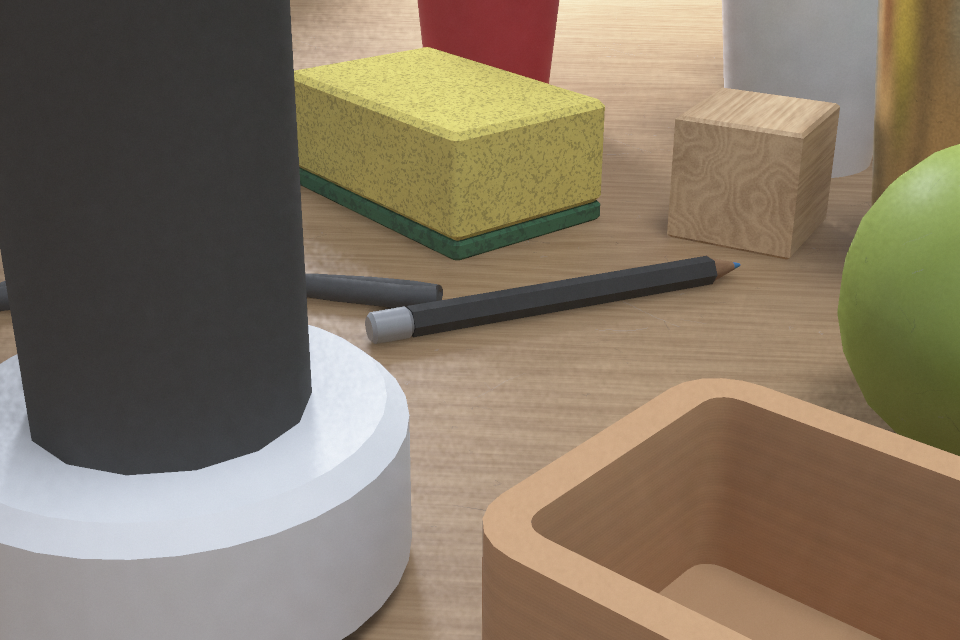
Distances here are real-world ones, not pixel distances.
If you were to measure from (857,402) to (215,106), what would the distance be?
0.595 feet

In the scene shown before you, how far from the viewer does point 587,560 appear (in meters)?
0.184

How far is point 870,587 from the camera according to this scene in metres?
0.222

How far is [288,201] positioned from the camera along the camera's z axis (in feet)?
0.695

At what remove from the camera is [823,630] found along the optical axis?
0.742ft

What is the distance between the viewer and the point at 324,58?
24.15 inches

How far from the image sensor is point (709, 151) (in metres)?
0.387

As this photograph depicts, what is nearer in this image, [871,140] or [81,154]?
[81,154]

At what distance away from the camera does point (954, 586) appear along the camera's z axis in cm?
21.1

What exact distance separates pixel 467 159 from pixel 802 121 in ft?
0.330

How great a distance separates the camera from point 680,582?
239mm

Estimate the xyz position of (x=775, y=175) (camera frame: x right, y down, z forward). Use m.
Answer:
(0.087, -0.042, 0.380)

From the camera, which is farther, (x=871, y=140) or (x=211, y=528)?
(x=871, y=140)

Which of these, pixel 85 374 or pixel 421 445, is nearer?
pixel 85 374

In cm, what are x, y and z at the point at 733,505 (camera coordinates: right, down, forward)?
(4.6, 3.4, 23.6)

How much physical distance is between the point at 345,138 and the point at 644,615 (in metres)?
0.269

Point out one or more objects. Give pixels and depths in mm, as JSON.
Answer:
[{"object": "pencil", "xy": [542, 298], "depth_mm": 347}]

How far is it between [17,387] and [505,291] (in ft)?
0.471
